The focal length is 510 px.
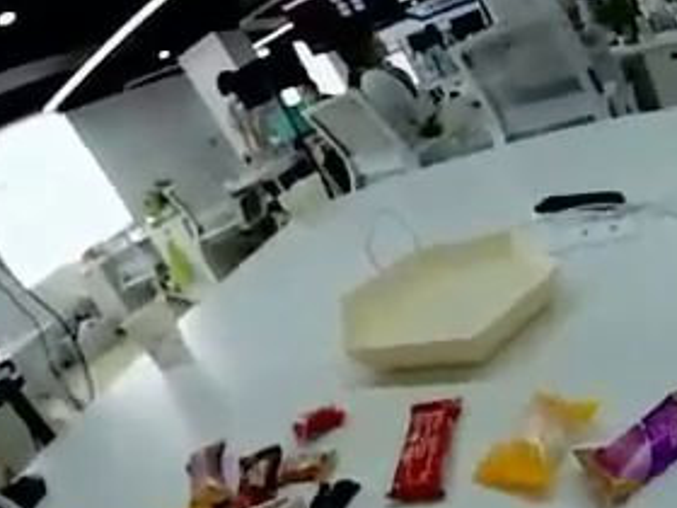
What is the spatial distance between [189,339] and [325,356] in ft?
1.080

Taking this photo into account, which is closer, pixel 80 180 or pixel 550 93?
pixel 550 93

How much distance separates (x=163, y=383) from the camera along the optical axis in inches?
24.43

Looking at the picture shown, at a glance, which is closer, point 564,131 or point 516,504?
point 516,504

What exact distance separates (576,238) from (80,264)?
4.930 meters

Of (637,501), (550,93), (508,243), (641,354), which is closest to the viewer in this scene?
(637,501)

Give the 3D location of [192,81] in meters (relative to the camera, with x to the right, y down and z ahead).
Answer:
(-1.686, -2.277, 6.121)

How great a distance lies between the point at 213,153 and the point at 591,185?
5.986 meters

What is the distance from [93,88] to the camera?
5292mm

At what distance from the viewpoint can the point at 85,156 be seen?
5.274 metres

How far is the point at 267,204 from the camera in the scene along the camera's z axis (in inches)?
155.08

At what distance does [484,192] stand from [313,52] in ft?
7.588

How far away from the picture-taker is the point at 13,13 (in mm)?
2731

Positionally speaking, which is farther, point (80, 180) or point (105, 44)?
point (80, 180)

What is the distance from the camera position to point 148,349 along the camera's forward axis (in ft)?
2.199

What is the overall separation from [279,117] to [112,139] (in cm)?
240.8

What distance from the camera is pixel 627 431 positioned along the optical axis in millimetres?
230

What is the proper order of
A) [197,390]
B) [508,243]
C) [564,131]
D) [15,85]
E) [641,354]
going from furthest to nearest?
[15,85]
[564,131]
[197,390]
[508,243]
[641,354]

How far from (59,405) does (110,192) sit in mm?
3705

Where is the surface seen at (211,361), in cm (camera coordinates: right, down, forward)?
(-15.8, 13.4, 61.6)

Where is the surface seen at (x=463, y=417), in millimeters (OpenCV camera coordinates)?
(86, 102, 323)

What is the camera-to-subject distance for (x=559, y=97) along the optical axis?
66.98 inches

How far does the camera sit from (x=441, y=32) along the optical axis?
6.036 meters
